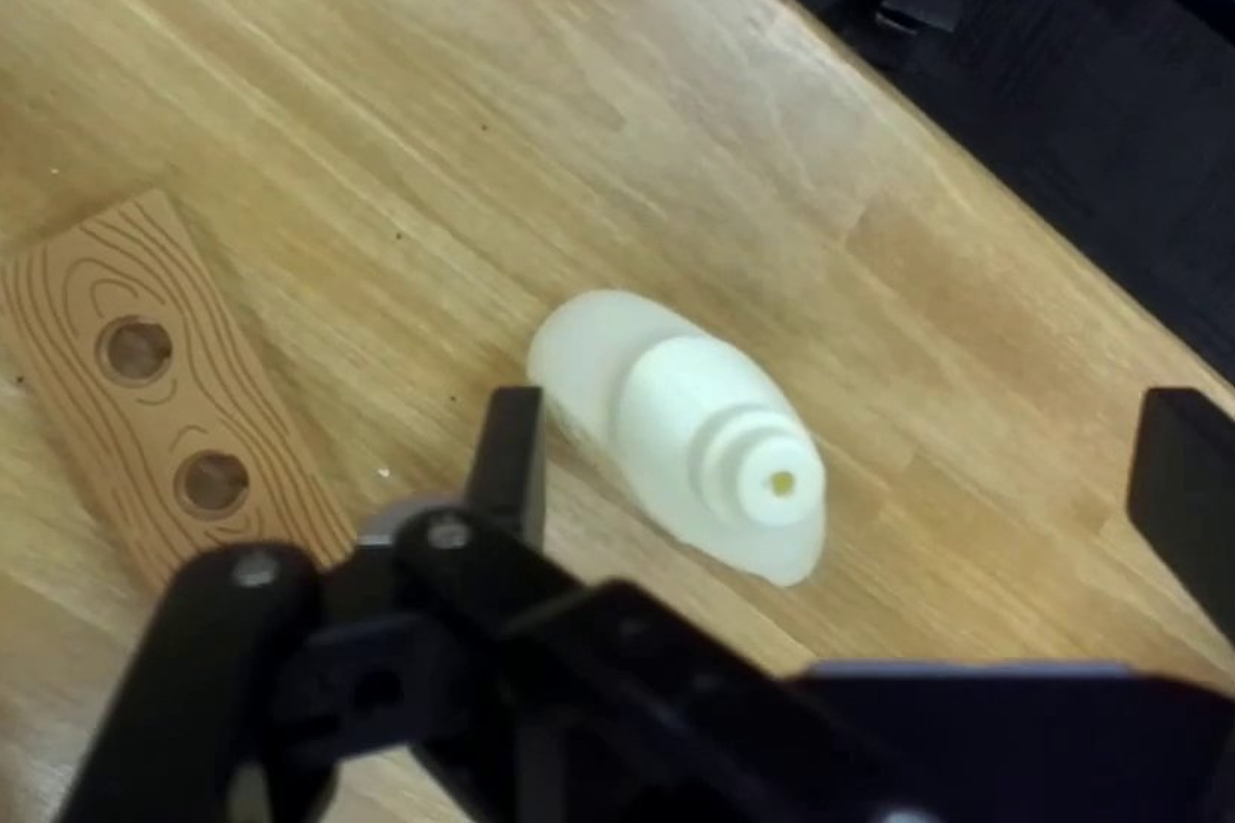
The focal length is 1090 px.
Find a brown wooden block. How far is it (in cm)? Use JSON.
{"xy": [104, 307], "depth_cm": 21.2}
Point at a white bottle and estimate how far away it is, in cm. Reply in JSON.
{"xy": [664, 398], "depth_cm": 16.9}
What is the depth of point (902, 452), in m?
0.262
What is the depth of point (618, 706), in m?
0.084
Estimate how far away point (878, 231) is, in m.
0.259
